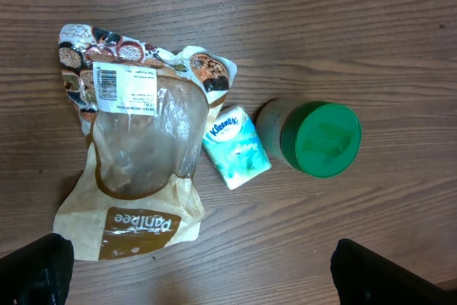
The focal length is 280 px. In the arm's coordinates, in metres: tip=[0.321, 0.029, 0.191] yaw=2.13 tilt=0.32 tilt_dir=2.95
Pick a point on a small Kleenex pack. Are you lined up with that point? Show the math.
Small Kleenex pack: pixel (231, 141)
Going straight down, the gripper lands at: (160, 152)
Gap right in the picture: about 0.072 m
Gap up in the picture: about 0.006 m
Picture right, in the arm's axes = (cos(yaw), sin(yaw)) = (cos(2.13), sin(2.13)) = (-0.531, 0.848)
Picture up, in the arm's axes = (-sin(yaw), cos(yaw)) = (-0.848, -0.531)
Move = gap right * picture right + gap up * picture up = 0.072 * (-0.531, 0.848) + 0.006 * (-0.848, -0.531) = (-0.043, 0.058) m
New position = tip + move = (0.321, 0.029) + (-0.043, 0.058) = (0.278, 0.087) m
Distance to move = sqrt((-0.043)^2 + 0.058^2) = 0.072 m
Lined up (within 0.02 m)? 0.072 >= 0.02, so no
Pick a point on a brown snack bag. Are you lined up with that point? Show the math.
Brown snack bag: pixel (146, 92)
Going straight down, the gripper lands at: (160, 152)
Gap right in the picture: about -0.011 m
Gap up in the picture: about 0.053 m
Picture right, in the arm's axes = (cos(yaw), sin(yaw)) = (cos(2.13), sin(2.13)) = (-0.531, 0.848)
Picture up, in the arm's axes = (-sin(yaw), cos(yaw)) = (-0.848, -0.531)
Move = gap right * picture right + gap up * picture up = -0.011 * (-0.531, 0.848) + 0.053 * (-0.848, -0.531) = (-0.039, -0.037) m
New position = tip + move = (0.321, 0.029) + (-0.039, -0.037) = (0.282, -0.008) m
Distance to move = sqrt((-0.039)^2 + (-0.037)^2) = 0.054 m
Lined up (within 0.02 m)? 0.054 >= 0.02, so no
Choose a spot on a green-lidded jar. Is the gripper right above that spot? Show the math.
Green-lidded jar: pixel (311, 134)
Going straight down, the gripper lands at: (160, 152)
Gap right in the picture: about 0.122 m
Gap up in the picture: about 0.020 m
Picture right, in the arm's axes = (cos(yaw), sin(yaw)) = (cos(2.13), sin(2.13)) = (-0.531, 0.848)
Picture up, in the arm's axes = (-sin(yaw), cos(yaw)) = (-0.848, -0.531)
Move = gap right * picture right + gap up * picture up = 0.122 * (-0.531, 0.848) + 0.020 * (-0.848, -0.531) = (-0.082, 0.093) m
New position = tip + move = (0.321, 0.029) + (-0.082, 0.093) = (0.239, 0.122) m
Distance to move = sqrt((-0.082)^2 + 0.093^2) = 0.124 m
Lined up (within 0.02 m)? 0.124 >= 0.02, so no
